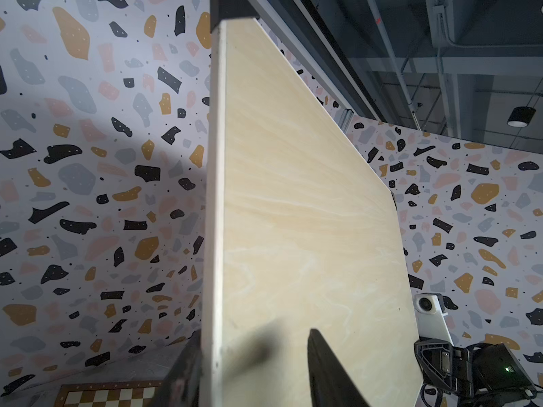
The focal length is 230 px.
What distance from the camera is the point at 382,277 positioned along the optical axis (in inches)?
10.85

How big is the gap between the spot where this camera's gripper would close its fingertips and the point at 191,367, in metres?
0.034

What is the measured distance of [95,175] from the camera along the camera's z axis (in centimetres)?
43.6

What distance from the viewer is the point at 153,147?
1.626 ft

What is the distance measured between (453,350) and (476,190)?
52.9 cm

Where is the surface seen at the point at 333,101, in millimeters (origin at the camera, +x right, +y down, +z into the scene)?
(230, -358, 881)

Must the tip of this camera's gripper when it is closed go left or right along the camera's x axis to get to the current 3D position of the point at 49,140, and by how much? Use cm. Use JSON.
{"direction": "left", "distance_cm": 37.1}

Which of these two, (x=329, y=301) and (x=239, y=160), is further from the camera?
(x=329, y=301)

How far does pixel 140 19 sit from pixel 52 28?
132 mm

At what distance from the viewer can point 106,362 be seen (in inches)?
23.38

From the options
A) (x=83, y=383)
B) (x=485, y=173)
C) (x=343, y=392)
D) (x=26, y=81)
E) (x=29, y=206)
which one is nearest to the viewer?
(x=343, y=392)

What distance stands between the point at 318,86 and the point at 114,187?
2.230 feet

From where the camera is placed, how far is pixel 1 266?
0.381 metres

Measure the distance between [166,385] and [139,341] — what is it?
0.769 metres

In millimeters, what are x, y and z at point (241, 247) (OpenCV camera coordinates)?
(-13, 17, 95)

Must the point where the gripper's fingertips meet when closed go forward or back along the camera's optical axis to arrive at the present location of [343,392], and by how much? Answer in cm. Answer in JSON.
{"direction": "back", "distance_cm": 3.2}

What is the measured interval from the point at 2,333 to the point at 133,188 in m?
0.356

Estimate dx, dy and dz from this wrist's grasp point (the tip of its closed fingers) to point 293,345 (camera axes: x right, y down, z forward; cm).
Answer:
(1.4, 1.3, 1.9)

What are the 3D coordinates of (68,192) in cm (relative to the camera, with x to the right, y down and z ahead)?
(-38.2, -1.9, 41.4)

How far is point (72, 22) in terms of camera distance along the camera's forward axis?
350mm

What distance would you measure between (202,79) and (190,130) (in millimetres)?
108

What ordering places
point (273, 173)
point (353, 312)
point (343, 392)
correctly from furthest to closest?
1. point (353, 312)
2. point (273, 173)
3. point (343, 392)

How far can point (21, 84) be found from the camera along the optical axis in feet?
1.090

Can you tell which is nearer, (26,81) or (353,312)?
(353,312)

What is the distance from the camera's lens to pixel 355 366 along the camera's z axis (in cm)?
17.1

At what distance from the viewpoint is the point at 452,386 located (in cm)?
34.7

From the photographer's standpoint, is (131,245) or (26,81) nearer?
(26,81)
